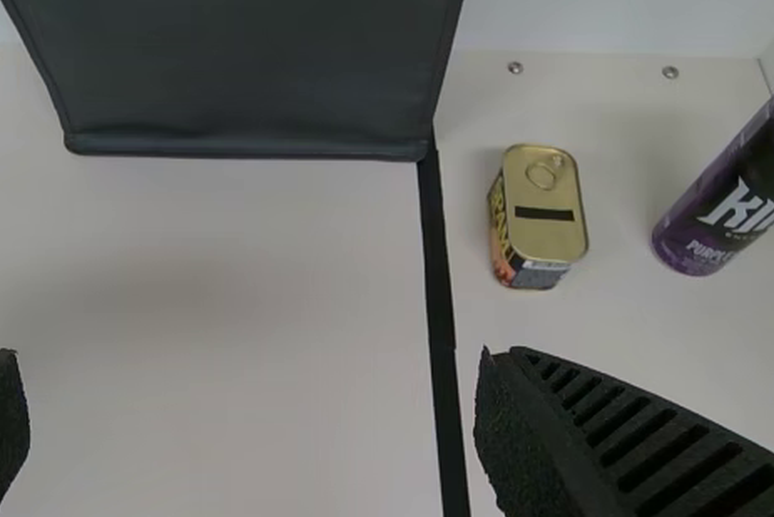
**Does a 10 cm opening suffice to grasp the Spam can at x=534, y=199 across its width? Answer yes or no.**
Yes.

